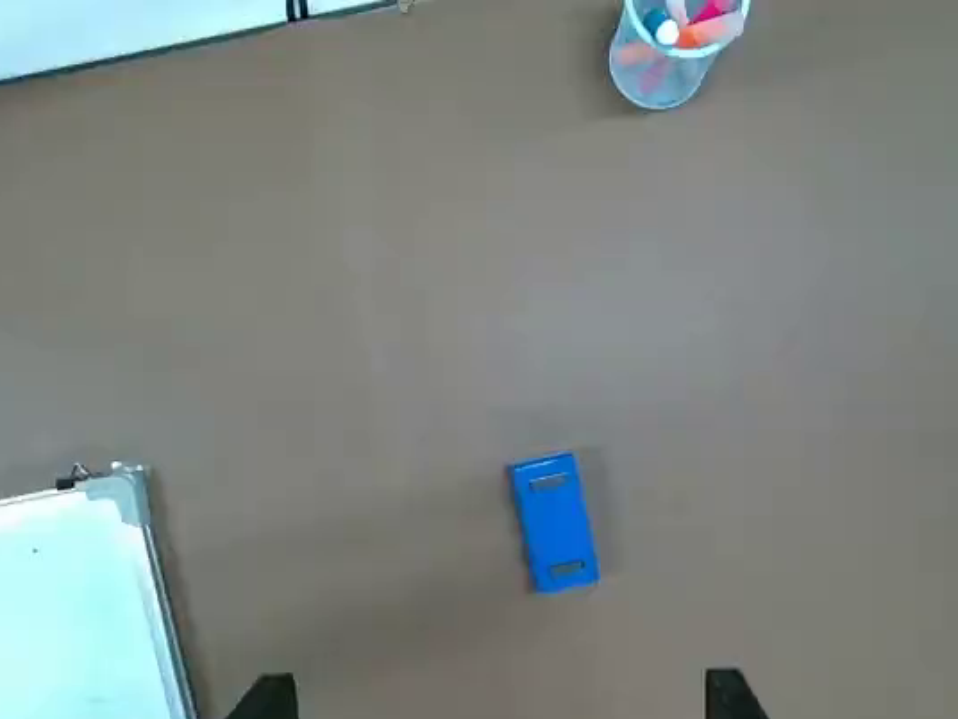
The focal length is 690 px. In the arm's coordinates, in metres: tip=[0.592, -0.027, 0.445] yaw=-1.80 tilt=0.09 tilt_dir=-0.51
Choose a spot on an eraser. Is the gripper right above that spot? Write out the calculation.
Eraser: pixel (554, 523)
Going straight down, the gripper lands at: (524, 486)
Offset right in the picture: about 0.025 m
Offset up in the picture: about -0.030 m
Picture right, in the arm's axes = (cos(yaw), sin(yaw)) = (cos(-1.80), sin(-1.80)) = (-0.227, -0.974)
Picture up, in the arm's axes = (-sin(yaw), cos(yaw)) = (0.974, -0.227)
Move = offset right * picture right + offset up * picture up = 0.025 * (-0.227, -0.974) + (-0.030) * (0.974, -0.227) = (-0.035, -0.018) m
New position = tip + move = (0.592, -0.027) + (-0.035, -0.018) = (0.557, -0.045) m
Length of the move = sqrt((-0.035)^2 + (-0.018)^2) = 0.039 m
Lined up (within 0.02 m)? 0.039 >= 0.02, so no
